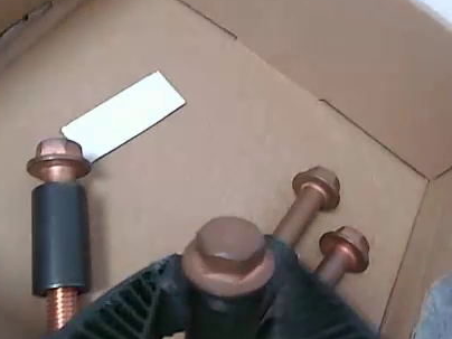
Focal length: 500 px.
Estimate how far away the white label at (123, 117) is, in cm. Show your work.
Real size: about 1.9 cm
Opposite edges: (112, 98), (136, 137)
Size in the image = sqrt((136 - 112)^2 + (137 - 98)^2) = 46 px
Depth = focal length * real size / size in the image = 500 * 1.9 / 46 = 20.7 cm
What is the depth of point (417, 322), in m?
0.184
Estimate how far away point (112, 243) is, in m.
0.175
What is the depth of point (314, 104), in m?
0.237
